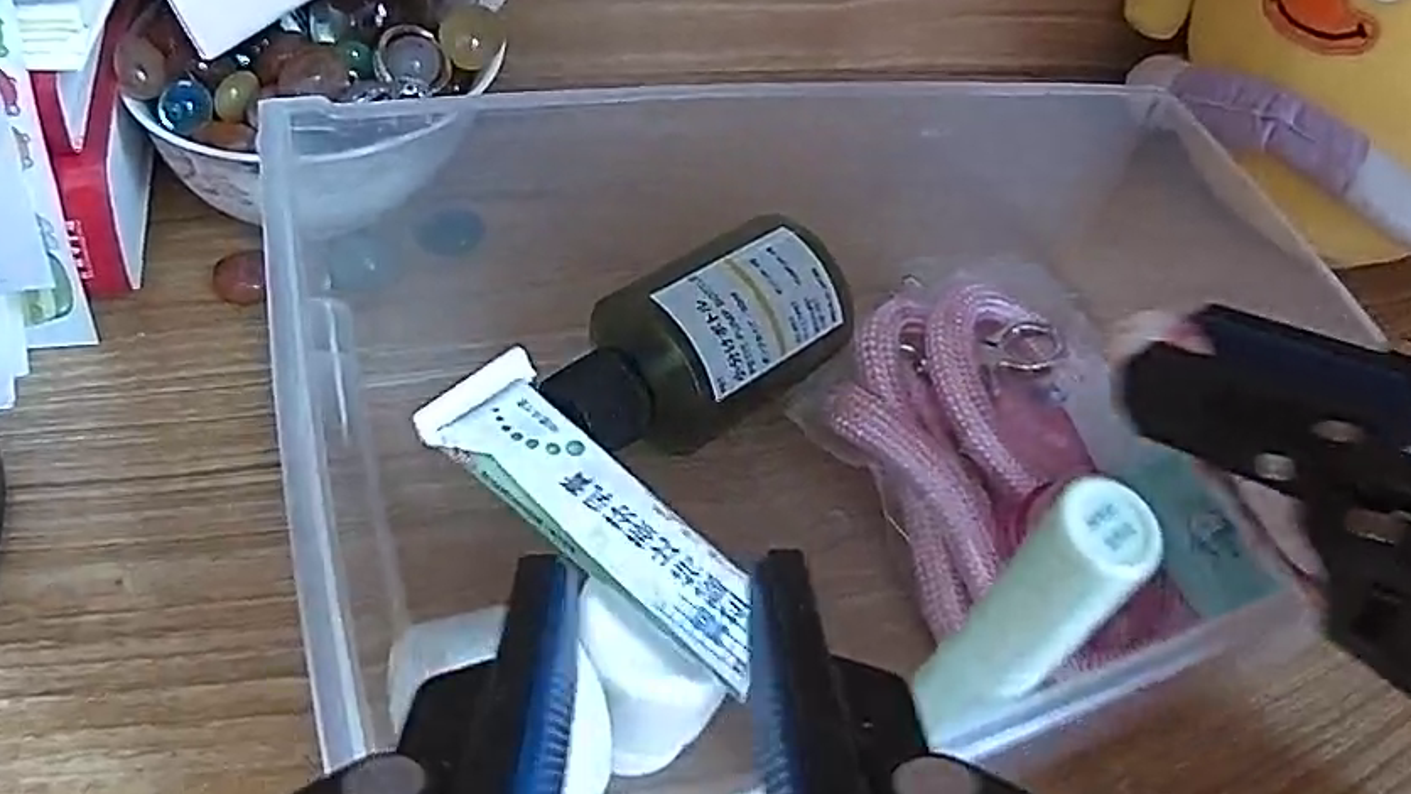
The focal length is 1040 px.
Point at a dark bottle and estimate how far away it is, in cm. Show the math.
Pixel: (741, 320)
Edge pixels: (651, 272), (745, 414)
Apparent size = sqrt((745 - 651)^2 + (414 - 272)^2) = 170 px
True size: about 3.8 cm
Distance = focal length * true size / apparent size = 1040 * 3.8 / 170 = 23.2 cm
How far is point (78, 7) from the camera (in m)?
0.18
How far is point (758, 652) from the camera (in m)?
0.10
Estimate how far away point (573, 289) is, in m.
0.27
